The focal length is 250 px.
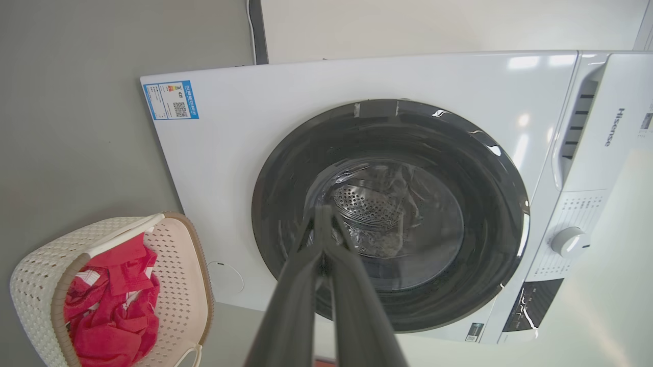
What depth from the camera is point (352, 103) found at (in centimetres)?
39.7

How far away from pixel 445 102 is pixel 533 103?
0.131 m

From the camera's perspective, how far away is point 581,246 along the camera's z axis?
43.5 centimetres

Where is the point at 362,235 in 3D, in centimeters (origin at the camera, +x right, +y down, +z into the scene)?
(7.9, 8.9, 54.8)

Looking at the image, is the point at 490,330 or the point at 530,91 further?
the point at 490,330

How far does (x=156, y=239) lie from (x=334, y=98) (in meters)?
0.416

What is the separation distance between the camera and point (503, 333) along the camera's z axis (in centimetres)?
55.9

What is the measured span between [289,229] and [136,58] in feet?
1.465

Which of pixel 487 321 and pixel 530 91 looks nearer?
pixel 530 91

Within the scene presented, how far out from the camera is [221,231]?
568 millimetres

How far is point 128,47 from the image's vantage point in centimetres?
44.0

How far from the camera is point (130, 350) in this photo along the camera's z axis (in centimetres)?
39.6

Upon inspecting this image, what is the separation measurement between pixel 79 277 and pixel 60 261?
10.8 cm

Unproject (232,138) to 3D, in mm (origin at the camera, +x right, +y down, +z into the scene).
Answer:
(-179, -108, 469)

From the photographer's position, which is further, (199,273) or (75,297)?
(199,273)

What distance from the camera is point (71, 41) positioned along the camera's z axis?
346 millimetres

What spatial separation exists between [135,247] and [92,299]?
96 millimetres

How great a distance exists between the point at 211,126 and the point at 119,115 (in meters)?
0.164

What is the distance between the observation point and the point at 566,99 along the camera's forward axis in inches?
13.97

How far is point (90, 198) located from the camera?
394 mm

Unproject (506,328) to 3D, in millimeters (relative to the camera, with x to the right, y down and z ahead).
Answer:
(413, 307, 555)
